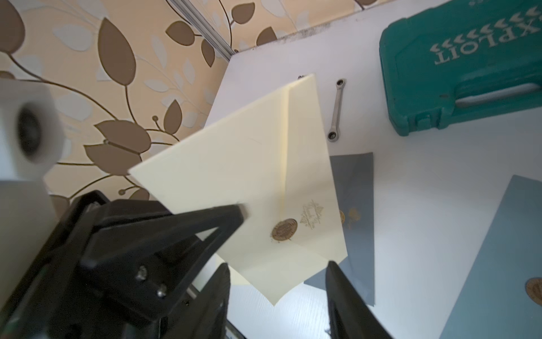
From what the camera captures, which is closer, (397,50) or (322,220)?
(322,220)

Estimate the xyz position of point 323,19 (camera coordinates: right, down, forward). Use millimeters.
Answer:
(131, -377, 522)

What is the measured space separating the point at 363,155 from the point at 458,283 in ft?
0.65

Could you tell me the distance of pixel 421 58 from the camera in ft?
0.94

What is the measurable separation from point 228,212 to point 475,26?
39.3 cm

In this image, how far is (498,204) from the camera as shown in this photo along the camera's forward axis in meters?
0.23

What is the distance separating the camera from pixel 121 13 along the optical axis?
52.5 centimetres

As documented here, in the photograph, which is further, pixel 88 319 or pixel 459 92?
pixel 459 92

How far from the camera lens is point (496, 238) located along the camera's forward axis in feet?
0.73

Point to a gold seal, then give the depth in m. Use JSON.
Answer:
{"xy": [283, 230], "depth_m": 0.178}

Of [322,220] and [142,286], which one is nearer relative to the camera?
[142,286]

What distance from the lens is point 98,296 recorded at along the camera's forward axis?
4.32 inches

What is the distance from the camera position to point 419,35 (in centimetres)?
29.8

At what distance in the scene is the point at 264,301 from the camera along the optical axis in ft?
1.18

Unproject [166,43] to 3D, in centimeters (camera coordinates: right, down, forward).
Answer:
(-35.8, -37.6, 62.3)

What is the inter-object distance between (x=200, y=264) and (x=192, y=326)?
0.08 meters

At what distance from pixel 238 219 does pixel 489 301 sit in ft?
0.97

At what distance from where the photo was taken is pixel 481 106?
0.825 ft
